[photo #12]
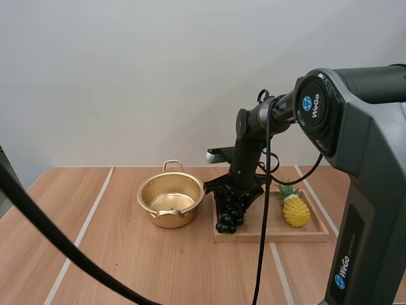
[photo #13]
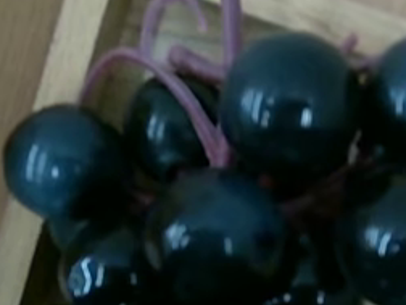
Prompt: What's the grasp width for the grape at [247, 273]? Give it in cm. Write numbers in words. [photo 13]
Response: two centimetres

